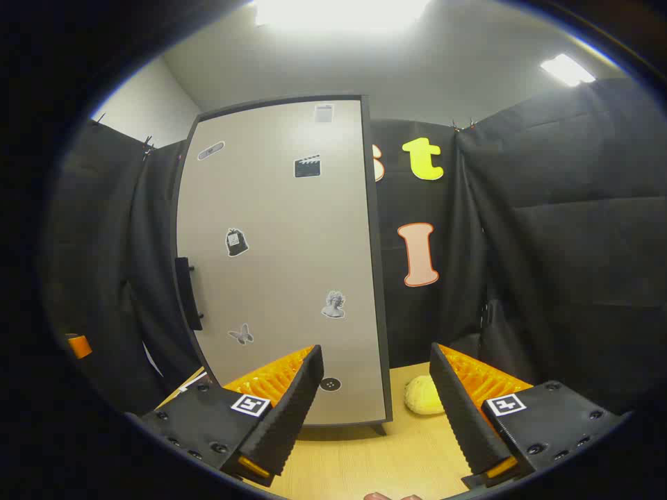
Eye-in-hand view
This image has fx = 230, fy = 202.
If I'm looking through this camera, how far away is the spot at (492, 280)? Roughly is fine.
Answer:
About 68 cm from the camera.
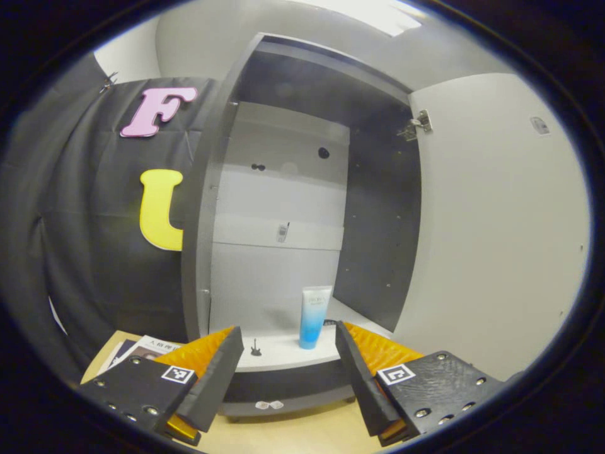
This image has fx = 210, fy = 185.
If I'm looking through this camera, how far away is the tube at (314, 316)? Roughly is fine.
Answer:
About 31 cm from the camera.
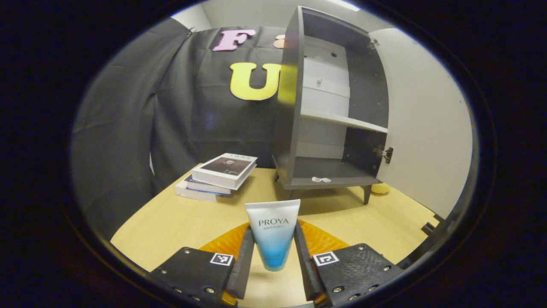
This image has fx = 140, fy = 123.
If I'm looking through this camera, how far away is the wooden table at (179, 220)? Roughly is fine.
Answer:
About 30 cm from the camera.
